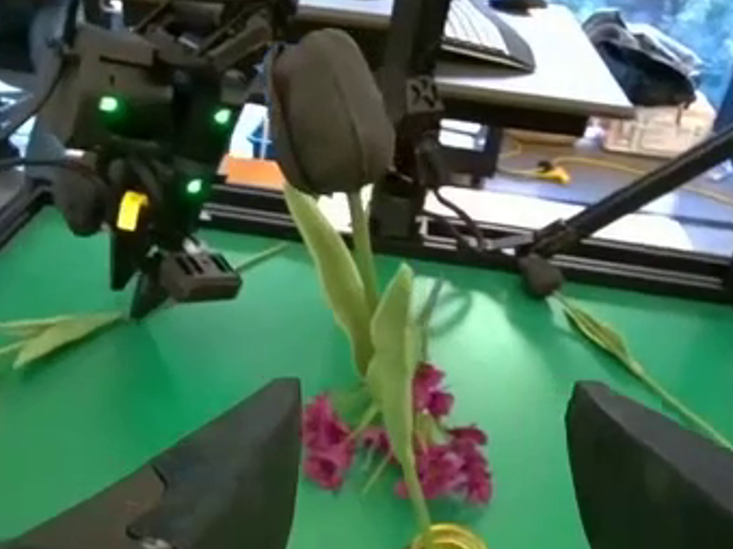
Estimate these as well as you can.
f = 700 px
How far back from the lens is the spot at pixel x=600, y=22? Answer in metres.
3.232 m
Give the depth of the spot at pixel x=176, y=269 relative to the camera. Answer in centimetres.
48.8 cm
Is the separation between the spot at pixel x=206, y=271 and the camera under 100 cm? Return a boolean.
true
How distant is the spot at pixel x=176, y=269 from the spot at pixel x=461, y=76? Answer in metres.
0.661 m
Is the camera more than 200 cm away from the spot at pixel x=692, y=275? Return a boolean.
false
